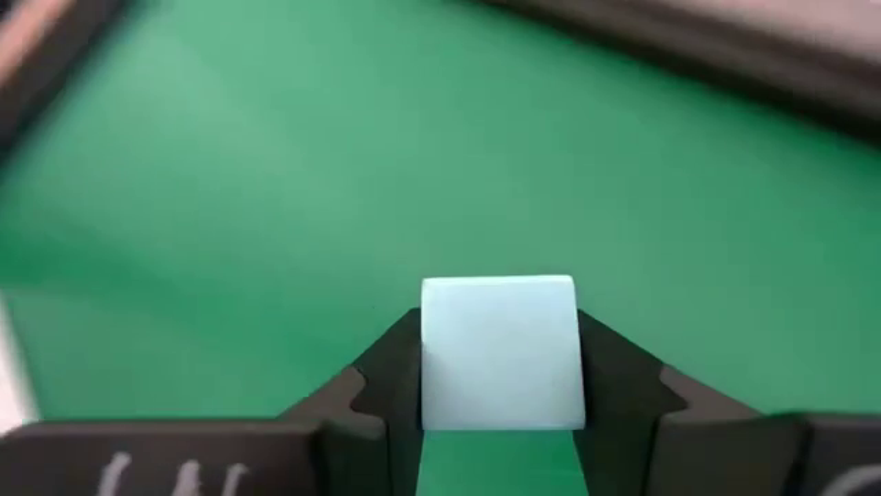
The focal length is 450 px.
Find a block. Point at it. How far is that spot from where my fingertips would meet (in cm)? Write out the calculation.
Where the fingertips would meet: at (485, 326), depth ≈ 10.9 cm
Block: at (500, 321), depth ≈ 9.0 cm
Ahead = object depth − fingertip depth = 9.0 − 10.9 = -1.9 cm
Right of the fingertips ≈ 0.1 cm
Down from the fingertips ≈ -0.4 cm
Straight-line distance = √(ahead² + right² + down²) = √((-1.9)² + 0.1² + (-0.4)²) = 1.9 cm
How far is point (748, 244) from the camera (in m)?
0.149
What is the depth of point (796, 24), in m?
0.150
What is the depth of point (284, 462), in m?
0.035
